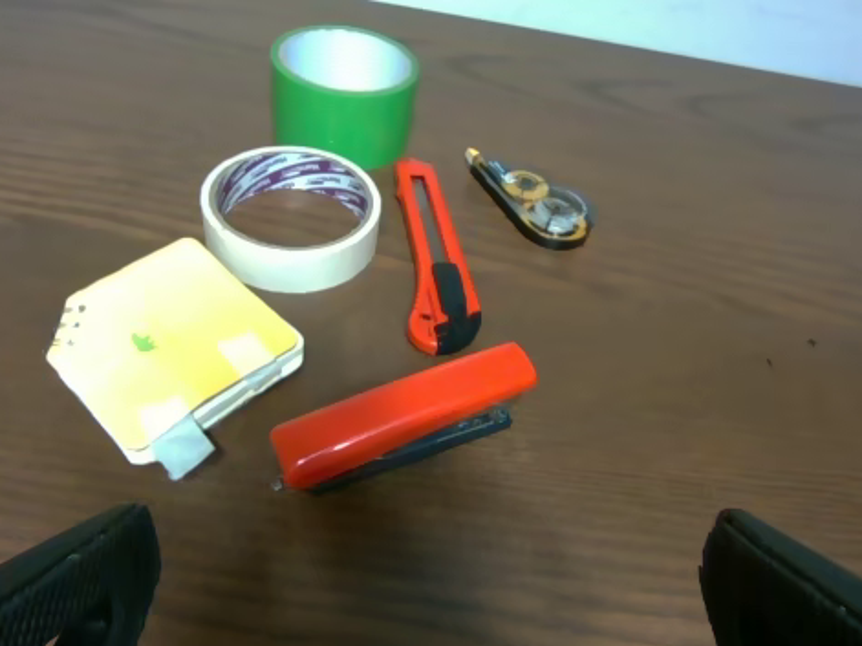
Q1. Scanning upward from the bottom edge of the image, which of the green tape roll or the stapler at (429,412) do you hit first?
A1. the stapler

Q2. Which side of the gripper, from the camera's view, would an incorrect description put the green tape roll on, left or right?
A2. right

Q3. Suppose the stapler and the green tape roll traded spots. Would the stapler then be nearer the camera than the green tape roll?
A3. no

